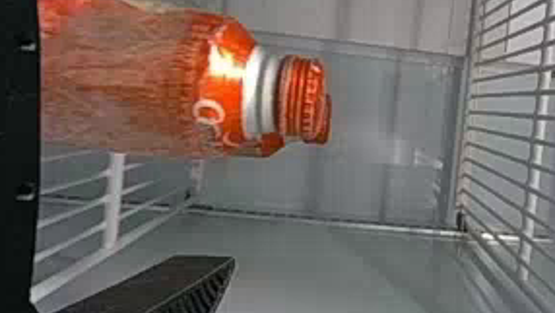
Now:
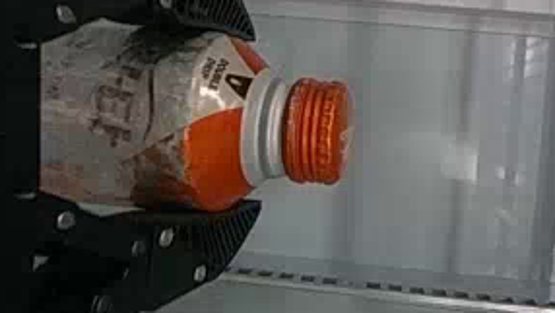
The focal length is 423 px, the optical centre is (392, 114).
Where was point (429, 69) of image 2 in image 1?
[372, 85]
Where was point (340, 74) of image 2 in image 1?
hidden
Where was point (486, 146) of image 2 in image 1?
[406, 135]
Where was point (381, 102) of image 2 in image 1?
[340, 105]
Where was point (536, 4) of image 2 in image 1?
[438, 48]
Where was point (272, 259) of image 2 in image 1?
[266, 208]
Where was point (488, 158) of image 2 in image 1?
[407, 142]
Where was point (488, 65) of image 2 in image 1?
[408, 83]
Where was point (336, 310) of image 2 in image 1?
[313, 231]
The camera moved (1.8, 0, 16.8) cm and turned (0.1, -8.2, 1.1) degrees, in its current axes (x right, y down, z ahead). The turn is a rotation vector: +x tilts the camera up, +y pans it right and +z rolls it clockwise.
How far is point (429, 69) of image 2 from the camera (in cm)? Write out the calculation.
Same point in image 1: (372, 85)
Lens distortion: small
Corrected for the turn = (372, 85) rotated by (-0.1, 8.2, -1.1) degrees = (432, 85)
Parallax in y = 85 - 69 = 16 px
Pixels from centre = 85 - 114 = -29 px
Depth = (focal length × move down - pixels from centre × move ahead) / parallax = (423 × 0 - (-29) × 16.8) / 16 = (0 - (-487.2)) / 16 = 487.2 / 16 = 30.4 cm
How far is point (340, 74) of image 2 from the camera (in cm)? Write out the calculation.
Same point in image 1: hidden, so can't triangulate
Depth ≈ 30.4 cm
